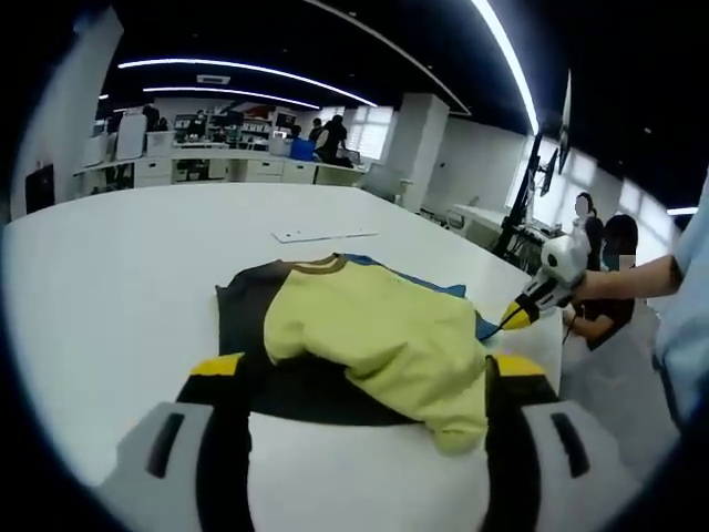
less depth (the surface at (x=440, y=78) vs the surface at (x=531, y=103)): the surface at (x=531, y=103)
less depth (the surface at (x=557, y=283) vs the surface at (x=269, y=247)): the surface at (x=557, y=283)
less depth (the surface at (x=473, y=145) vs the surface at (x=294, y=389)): the surface at (x=294, y=389)
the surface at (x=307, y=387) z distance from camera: 0.195 m
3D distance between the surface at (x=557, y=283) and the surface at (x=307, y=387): 0.382 m
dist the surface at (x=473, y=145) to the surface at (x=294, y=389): 5.322 m
